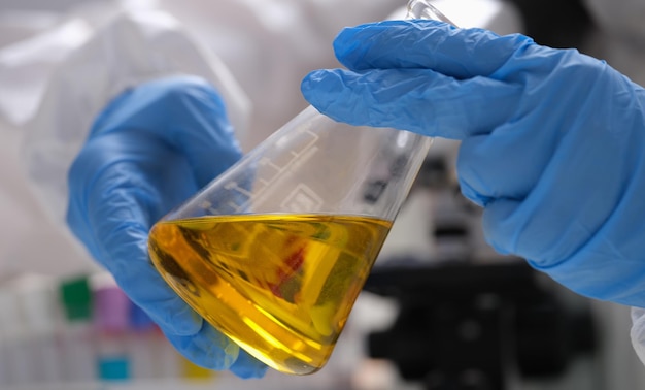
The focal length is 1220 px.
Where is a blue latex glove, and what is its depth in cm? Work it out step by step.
Location: (147, 188)
Edges: (141, 85), (187, 357)
Apparent size = sqrt((187 - 141)^2 + (357 - 85)^2) = 276 px
Physical size: about 11.3 cm
Distance from the camera = focal length * physical size / apparent size = 1220 * 11.3 / 276 = 49.9 cm
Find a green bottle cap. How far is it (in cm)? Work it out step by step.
Location: (76, 298)
Edges: (74, 279), (79, 321)
Apparent size = sqrt((79 - 74)^2 + (321 - 279)^2) = 42 px
Physical size: about 2.7 cm
Distance from the camera = focal length * physical size / apparent size = 1220 * 2.7 / 42 = 78.4 cm
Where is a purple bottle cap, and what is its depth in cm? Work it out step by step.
Location: (110, 306)
Edges: (103, 275), (116, 332)
Apparent size = sqrt((116 - 103)^2 + (332 - 275)^2) = 58 px
Physical size: about 3.7 cm
Distance from the camera = focal length * physical size / apparent size = 1220 * 3.7 / 58 = 77.8 cm
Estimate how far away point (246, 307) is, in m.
0.391
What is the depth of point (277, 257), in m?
0.391
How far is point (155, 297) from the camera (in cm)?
43.1
